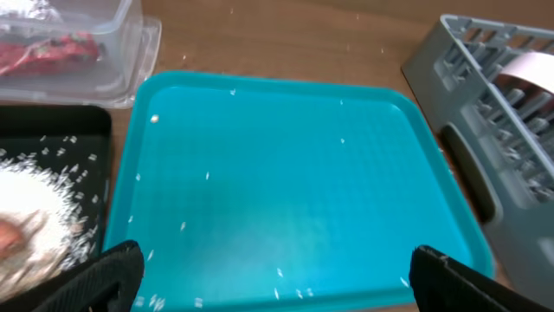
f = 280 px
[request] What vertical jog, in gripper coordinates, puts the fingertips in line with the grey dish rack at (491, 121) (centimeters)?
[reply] down by 4.6 centimeters
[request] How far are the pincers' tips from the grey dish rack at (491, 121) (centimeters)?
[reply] 39.4 centimeters
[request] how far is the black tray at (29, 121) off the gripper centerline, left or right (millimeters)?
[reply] left by 257 millimeters
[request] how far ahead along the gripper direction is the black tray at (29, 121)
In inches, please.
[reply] 8.0 inches
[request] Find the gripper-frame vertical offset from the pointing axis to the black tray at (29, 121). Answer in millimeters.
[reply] down by 22 millimeters
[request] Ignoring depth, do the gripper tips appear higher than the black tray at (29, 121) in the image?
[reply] no
